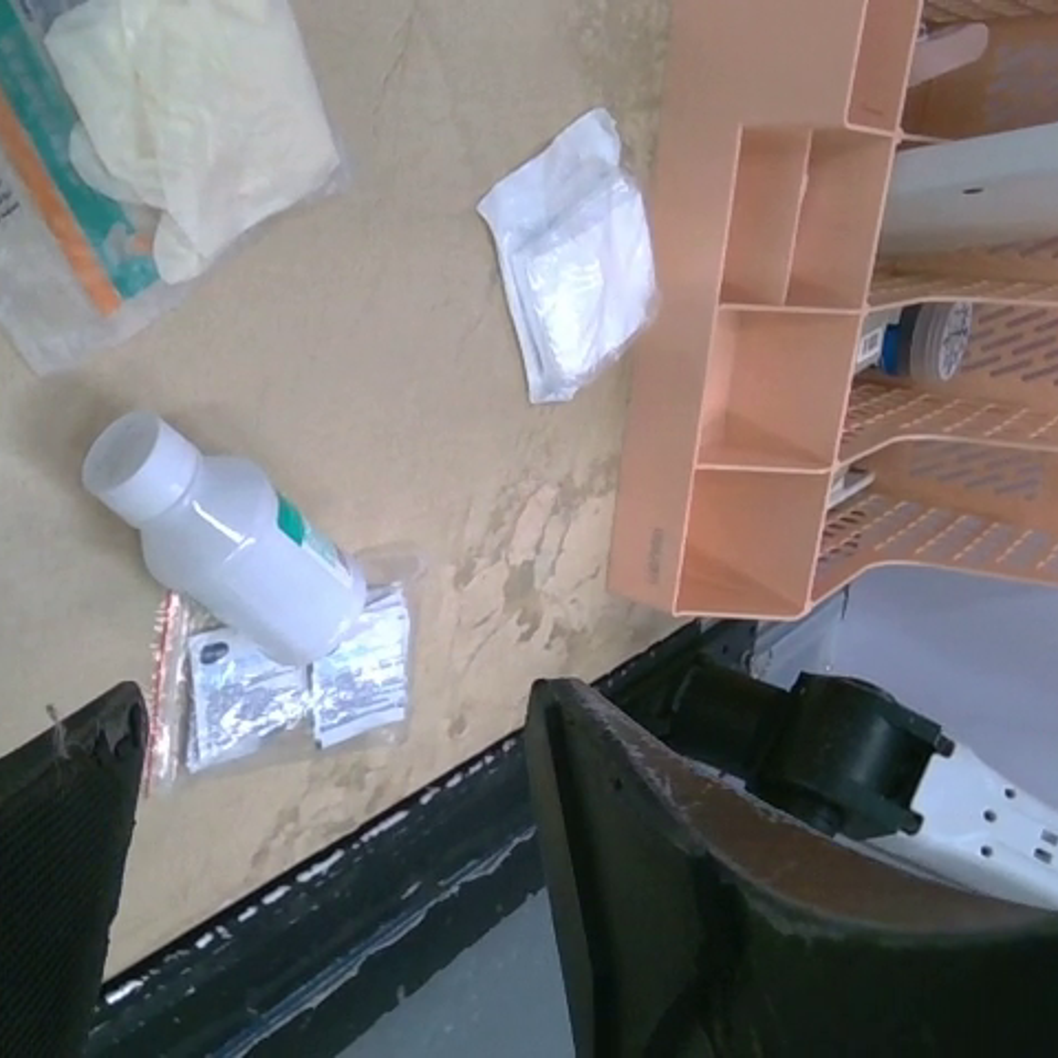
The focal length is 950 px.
A grasp on the bottle requires a jaw opening of about 4.3 cm.
The bottle sits 27.9 cm from the camera.
The object referred to as the bottle is roughly 10.0 cm long.
